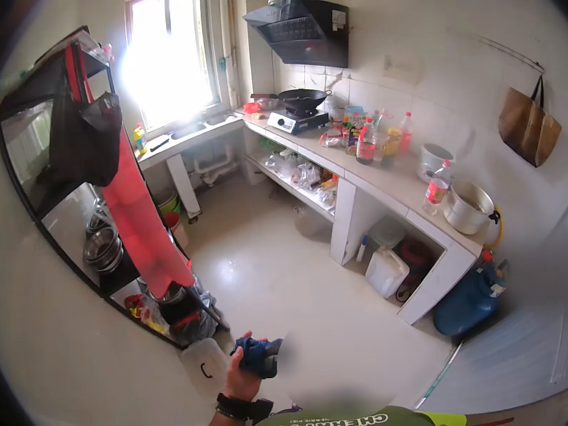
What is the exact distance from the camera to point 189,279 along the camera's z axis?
795mm

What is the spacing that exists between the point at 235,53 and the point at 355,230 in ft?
6.44

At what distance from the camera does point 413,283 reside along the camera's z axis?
4.548ft

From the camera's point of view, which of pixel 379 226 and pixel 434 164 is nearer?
pixel 434 164

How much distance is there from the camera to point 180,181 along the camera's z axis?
1831 millimetres

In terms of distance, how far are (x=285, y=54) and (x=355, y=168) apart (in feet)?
3.74

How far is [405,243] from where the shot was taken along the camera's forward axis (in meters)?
1.35

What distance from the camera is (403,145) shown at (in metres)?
1.03

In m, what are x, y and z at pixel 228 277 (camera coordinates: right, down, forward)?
(-0.445, 0.502, 1.637)

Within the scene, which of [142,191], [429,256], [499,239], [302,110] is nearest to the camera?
[142,191]

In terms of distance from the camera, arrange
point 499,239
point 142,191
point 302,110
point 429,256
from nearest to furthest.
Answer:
point 142,191, point 499,239, point 429,256, point 302,110

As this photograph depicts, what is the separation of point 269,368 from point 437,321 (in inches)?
49.48

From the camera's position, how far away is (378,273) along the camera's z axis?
127.6 centimetres

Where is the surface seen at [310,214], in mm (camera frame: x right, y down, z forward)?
(211, 10, 1752)

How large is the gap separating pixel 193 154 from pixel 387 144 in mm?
1726

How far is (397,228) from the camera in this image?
4.597 ft

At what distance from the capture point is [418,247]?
1.24 metres

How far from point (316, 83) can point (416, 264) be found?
1578mm

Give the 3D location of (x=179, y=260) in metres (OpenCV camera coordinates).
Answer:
(-0.391, 0.174, 0.736)

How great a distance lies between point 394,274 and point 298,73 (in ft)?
5.74

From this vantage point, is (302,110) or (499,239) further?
(302,110)

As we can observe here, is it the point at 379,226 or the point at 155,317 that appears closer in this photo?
the point at 155,317

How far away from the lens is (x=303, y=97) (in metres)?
1.46
